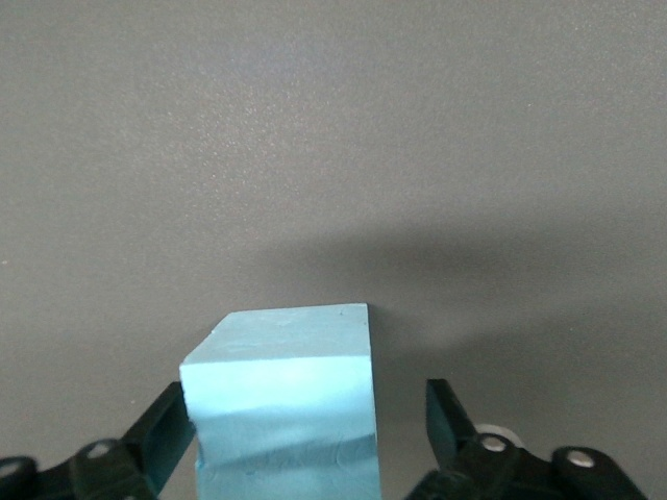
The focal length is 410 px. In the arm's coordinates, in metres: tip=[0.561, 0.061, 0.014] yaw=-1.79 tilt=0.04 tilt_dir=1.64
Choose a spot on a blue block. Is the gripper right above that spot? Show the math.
Blue block: pixel (288, 401)
Where the gripper would land: (311, 407)
Error right in the picture ≈ -0.002 m
Error up in the picture ≈ 0.022 m
Picture right, in the arm's axes = (cos(yaw), sin(yaw)) = (cos(-1.79), sin(-1.79)) = (-0.217, -0.976)
Picture up, in the arm's axes = (-sin(yaw), cos(yaw)) = (0.976, -0.217)
Move = error right × picture right + error up × picture up = -0.002 × (-0.217, -0.976) + 0.022 × (0.976, -0.217) = (0.022, -0.003) m
Target = tip + move = (0.561, 0.061) + (0.022, -0.003) = (0.583, 0.058) m
Length of the move = √(0.022² + (-0.003)²) = 0.022 m
Lined up (within 0.02 m)? 0.022 ≥ 0.02, so no
